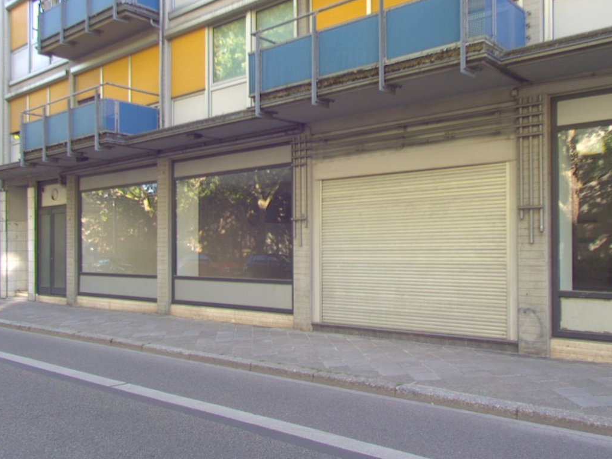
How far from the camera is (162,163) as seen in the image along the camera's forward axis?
43.1 feet

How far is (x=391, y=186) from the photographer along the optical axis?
9.48 metres

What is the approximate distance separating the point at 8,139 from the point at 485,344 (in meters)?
15.9

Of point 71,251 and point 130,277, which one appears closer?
point 130,277

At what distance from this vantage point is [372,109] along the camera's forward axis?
9.51 meters

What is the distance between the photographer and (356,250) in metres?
9.94

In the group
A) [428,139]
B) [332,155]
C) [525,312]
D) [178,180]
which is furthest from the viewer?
[178,180]

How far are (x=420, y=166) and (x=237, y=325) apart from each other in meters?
4.65

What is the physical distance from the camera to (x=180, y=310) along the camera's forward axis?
12.8m

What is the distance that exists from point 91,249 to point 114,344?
645 cm

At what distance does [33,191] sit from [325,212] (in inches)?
415

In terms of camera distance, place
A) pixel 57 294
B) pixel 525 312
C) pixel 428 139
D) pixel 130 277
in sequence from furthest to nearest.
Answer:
pixel 57 294, pixel 130 277, pixel 428 139, pixel 525 312

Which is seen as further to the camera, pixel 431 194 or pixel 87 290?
pixel 87 290

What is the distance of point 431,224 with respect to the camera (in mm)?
9102

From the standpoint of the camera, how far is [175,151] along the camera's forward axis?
1277 cm

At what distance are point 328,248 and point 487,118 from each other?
3.39 metres

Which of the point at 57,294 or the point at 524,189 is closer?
the point at 524,189

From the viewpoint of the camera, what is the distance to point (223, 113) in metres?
12.1

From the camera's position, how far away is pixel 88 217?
15.8 meters

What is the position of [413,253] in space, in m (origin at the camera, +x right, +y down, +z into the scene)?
(1.66, 0.36, 9.27)

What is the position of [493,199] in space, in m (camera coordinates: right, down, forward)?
(2.62, -0.40, 8.52)

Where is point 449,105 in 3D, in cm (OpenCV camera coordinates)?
(209, -176, 886)

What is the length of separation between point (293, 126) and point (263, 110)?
1.31 metres
